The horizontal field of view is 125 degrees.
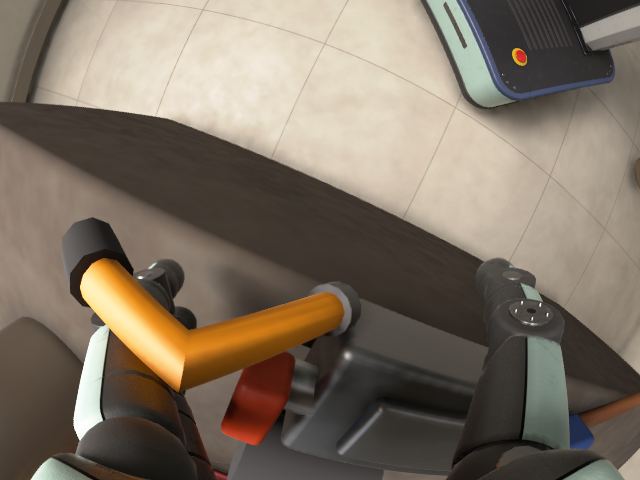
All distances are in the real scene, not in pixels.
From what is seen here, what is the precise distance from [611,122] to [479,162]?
76.0 centimetres

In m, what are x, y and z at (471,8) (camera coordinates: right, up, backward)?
(0.362, 0.553, -0.483)

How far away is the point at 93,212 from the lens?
0.183 meters

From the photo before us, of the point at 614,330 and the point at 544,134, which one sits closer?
the point at 544,134

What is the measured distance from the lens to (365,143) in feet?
2.760

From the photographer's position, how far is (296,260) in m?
0.220

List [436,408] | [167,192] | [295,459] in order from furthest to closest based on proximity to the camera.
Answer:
1. [167,192]
2. [295,459]
3. [436,408]

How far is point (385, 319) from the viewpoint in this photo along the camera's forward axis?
0.469 feet

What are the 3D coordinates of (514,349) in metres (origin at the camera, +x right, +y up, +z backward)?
(0.055, -0.031, -0.067)

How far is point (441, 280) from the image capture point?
0.365 metres

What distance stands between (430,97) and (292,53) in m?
0.443

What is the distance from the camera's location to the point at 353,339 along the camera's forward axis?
4.51 inches

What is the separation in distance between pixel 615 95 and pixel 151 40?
6.146ft

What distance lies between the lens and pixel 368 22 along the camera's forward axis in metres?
0.729

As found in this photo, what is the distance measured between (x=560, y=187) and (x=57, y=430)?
1388 mm

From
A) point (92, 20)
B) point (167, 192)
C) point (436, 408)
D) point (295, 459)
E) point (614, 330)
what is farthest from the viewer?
point (614, 330)

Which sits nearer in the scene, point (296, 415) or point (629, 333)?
point (296, 415)

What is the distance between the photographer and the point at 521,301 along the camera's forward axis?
85 mm

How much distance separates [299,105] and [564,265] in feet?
3.884

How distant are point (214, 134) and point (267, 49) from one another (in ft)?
1.043

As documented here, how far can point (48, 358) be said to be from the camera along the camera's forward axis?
198 millimetres

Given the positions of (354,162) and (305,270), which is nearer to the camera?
(305,270)

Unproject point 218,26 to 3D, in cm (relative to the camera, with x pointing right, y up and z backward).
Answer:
(-33.2, 69.7, -74.5)
